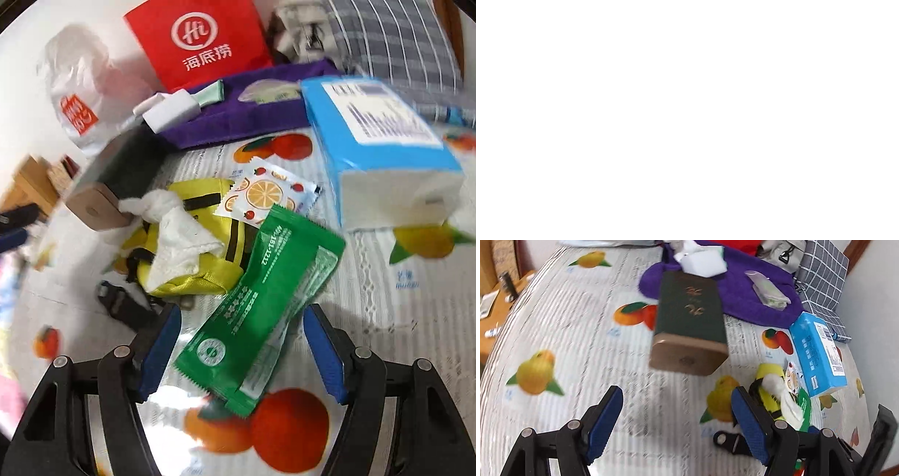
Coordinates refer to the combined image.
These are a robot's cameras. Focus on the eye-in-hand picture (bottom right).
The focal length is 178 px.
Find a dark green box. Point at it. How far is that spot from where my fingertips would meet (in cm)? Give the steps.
Where the fingertips would meet: at (677, 388), depth ≈ 13.1 cm
Dark green box: at (690, 317), depth ≈ 18.8 cm
Forward = object depth - fingertip depth = 18.8 - 13.1 = 5.7 cm
Right of the fingertips ≈ 1.4 cm
Down from the fingertips ≈ -6.1 cm
Distance = √(forward² + right² + down²) = √(5.7² + 1.4² + (-6.1)²) = 8.5 cm
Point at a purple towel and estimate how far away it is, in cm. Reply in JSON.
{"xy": [741, 291], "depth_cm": 33.9}
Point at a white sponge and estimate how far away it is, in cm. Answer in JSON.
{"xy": [705, 264], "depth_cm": 28.7}
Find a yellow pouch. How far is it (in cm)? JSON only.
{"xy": [769, 391], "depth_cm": 19.4}
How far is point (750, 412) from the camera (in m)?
0.083
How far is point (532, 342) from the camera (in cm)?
18.7
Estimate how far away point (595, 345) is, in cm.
21.1
